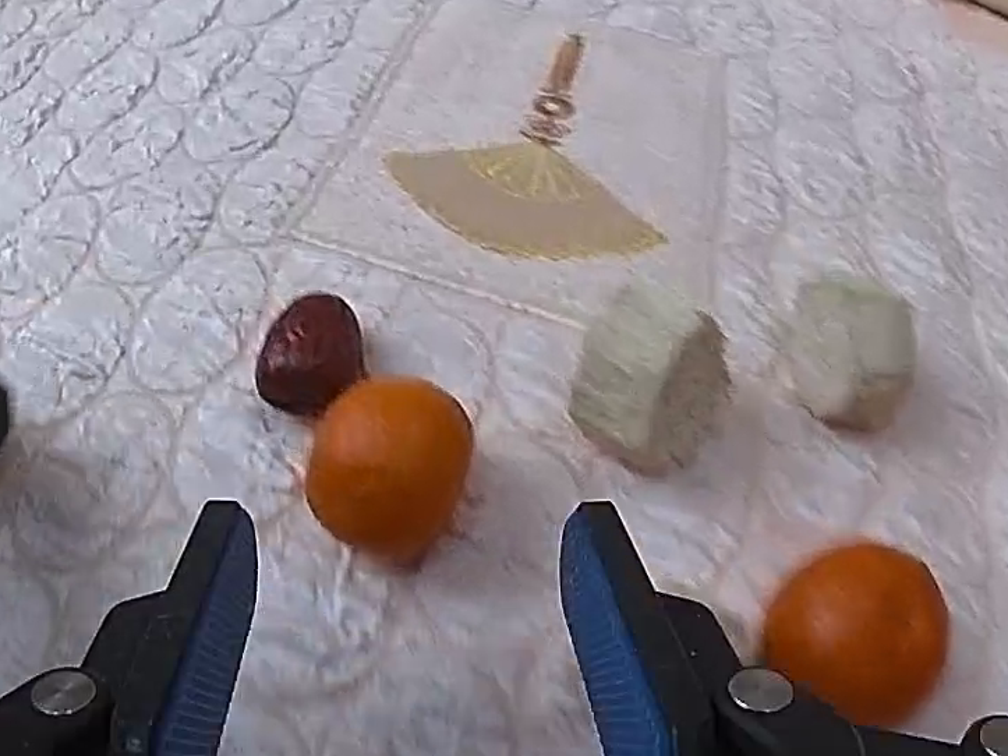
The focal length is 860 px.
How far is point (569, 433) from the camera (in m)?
0.170
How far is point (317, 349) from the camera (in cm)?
17.0
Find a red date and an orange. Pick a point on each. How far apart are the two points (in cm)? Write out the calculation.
Red date: at (308, 352), depth ≈ 17.0 cm
Orange: at (388, 469), depth ≈ 13.9 cm
Gap in the image plane ≈ 2.4 cm
Depth gap = 17.0 − 13.9 = 3.1 cm
Distance = √(gap in the image plane² + depth gap²) = √(2.4² + 3.1²) = 3.9 cm
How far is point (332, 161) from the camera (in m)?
0.234
